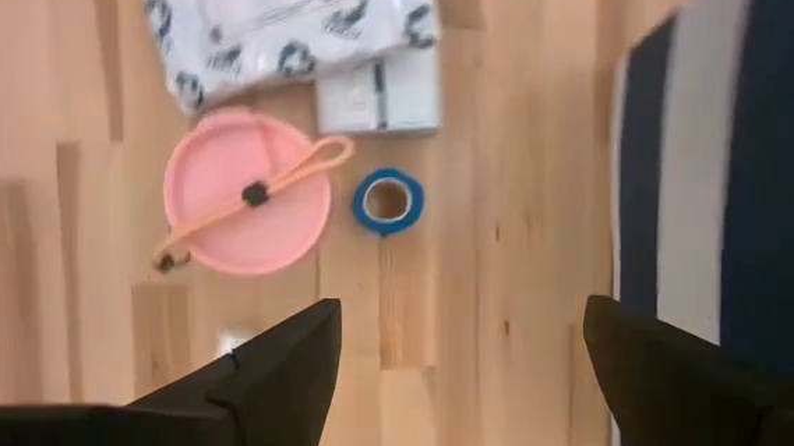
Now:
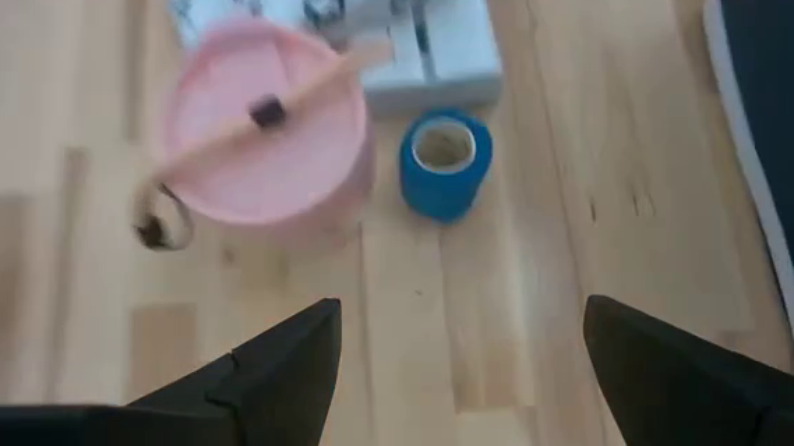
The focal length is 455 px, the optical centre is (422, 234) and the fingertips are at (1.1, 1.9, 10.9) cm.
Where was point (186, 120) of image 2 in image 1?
[189, 191]
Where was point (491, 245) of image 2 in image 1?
[418, 254]
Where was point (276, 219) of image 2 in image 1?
[266, 271]
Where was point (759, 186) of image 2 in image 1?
[616, 232]
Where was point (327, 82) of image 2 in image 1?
[302, 174]
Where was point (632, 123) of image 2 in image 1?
[539, 163]
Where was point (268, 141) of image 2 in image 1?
[256, 211]
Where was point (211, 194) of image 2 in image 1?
[213, 250]
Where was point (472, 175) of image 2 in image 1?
[406, 222]
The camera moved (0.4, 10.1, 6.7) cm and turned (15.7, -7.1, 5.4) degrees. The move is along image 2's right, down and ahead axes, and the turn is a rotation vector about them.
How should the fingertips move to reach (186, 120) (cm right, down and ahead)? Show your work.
Same point in image 1: (189, 191)
Lens distortion: small
With the camera's turn undone = (189, 191) rotated by (-15.7, 7.1, -5.4) degrees = (256, 335)
Disparity in y = 335 - 120 = 215 px
Pixels from centre = 335 - 234 = 101 px
Depth = (focal length * move down - pixels from centre * move ahead) / disparity = (455 * 10.1 - 101 * 6.7) / 215 = (4595.5 - 676.7) / 215 = 3918.8 / 215 = 18.2 cm
Right of the camera = (x - centre x) * depth / focal length = (186 - 422) * 18.2 / 455 = -9.4 cm
Down from the camera = (y - centre y) * depth / focal length = (120 - 234) * 18.2 / 455 = -4.6 cm
Offset = (right, down, depth) - fingertips = (-9.4, -4.6, 18.2) - (1.1, 1.9, 10.9) = (-10.5, -6.5, 7.3) cm
Between the fingers? no
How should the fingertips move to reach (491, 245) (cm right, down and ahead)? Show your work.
Same point in image 1: (418, 254)
Lens distortion: small
With the camera's turn undone = (418, 254) rotated by (-15.7, 7.1, -5.4) degrees = (484, 382)
Disparity in y = 382 - 245 = 137 px
Pixels from centre = 382 - 234 = 148 px
Depth = (focal length * move down - pixels from centre * move ahead) / disparity = (455 * 10.1 - 148 * 6.7) / 137 = (4595.5 - 991.6) / 137 = 3603.9 / 137 = 26.3 cm
Right of the camera = (x - centre x) * depth / focal length = (491 - 422) * 26.3 / 455 = 4.0 cm
Down from the camera = (y - centre y) * depth / focal length = (245 - 234) * 26.3 / 455 = 0.6 cm
Offset = (right, down, depth) - fingertips = (4.0, 0.6, 26.3) - (1.1, 1.9, 10.9) = (2.9, -1.3, 15.4) cm
Between the fingers? no
